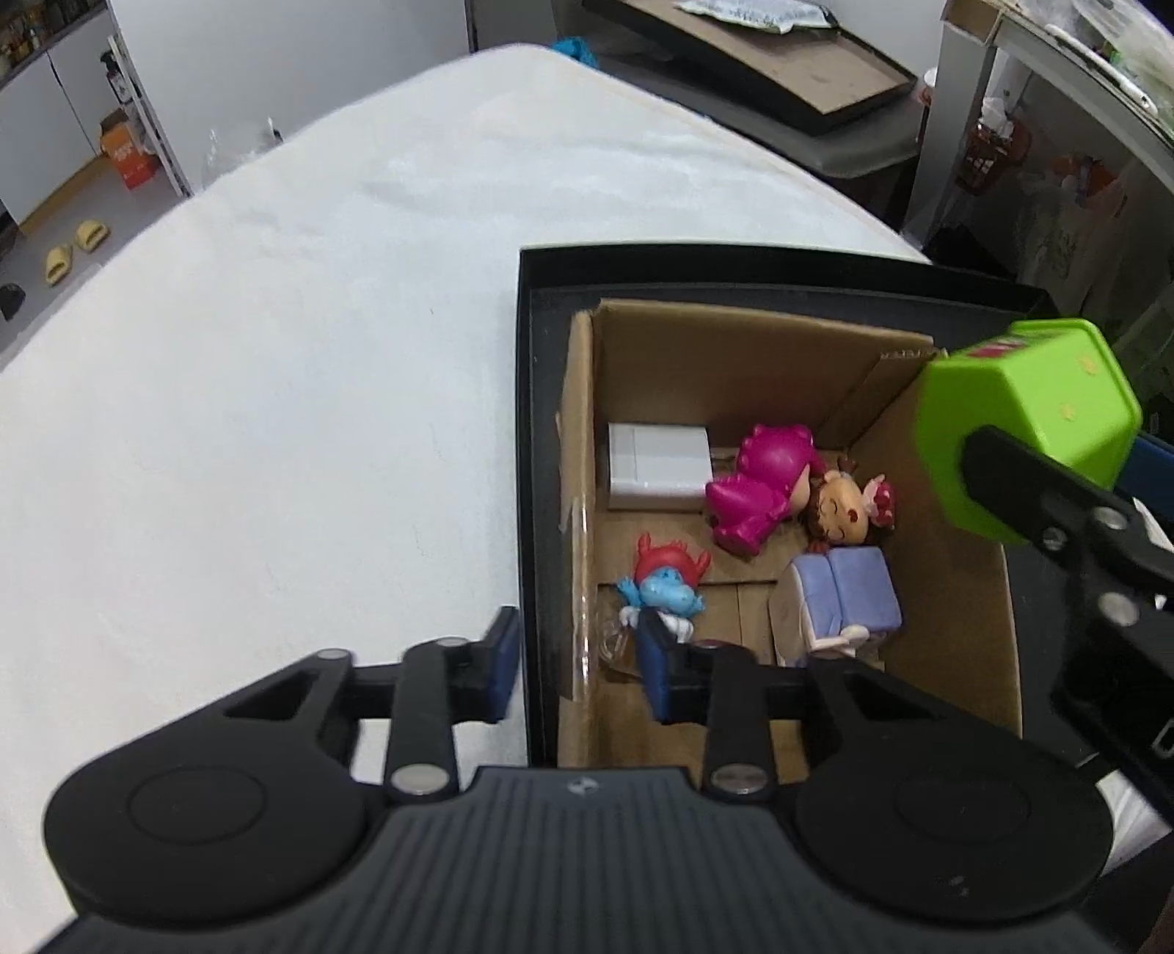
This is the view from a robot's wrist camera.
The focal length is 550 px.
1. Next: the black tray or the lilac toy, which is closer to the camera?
the lilac toy
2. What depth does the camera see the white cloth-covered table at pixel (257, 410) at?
approximately 28.8 cm
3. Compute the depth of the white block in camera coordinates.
approximately 23.3 cm
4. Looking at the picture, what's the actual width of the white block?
approximately 4.6 cm
